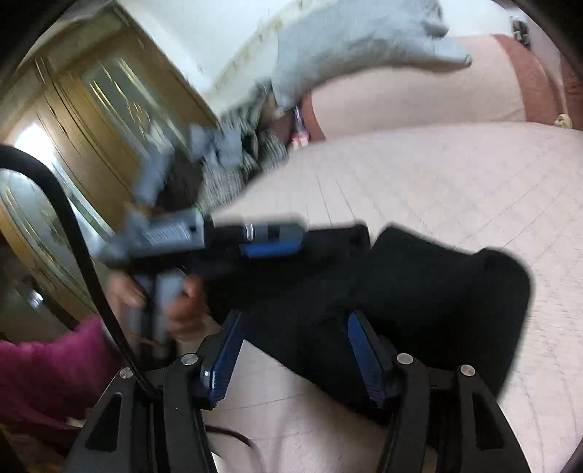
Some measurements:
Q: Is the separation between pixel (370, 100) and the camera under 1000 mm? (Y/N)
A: Y
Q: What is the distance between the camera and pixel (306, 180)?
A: 472 mm
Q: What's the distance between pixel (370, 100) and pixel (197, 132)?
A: 637 mm
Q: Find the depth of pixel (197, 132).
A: 727 mm
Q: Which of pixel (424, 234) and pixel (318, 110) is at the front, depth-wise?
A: pixel (424, 234)
